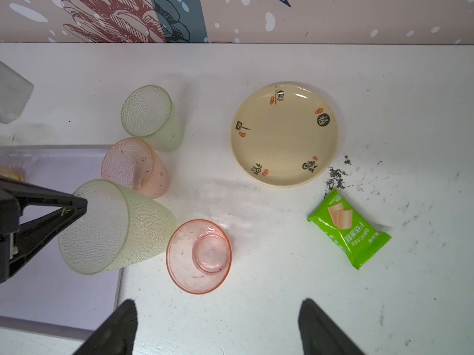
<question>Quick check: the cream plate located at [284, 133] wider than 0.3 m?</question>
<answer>no</answer>
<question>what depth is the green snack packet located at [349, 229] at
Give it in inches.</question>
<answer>around 10.4 in</answer>
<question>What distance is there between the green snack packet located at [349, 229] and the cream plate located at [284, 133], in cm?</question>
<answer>around 15.1 cm</answer>
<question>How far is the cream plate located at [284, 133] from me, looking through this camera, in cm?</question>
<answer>around 32.4 cm</answer>
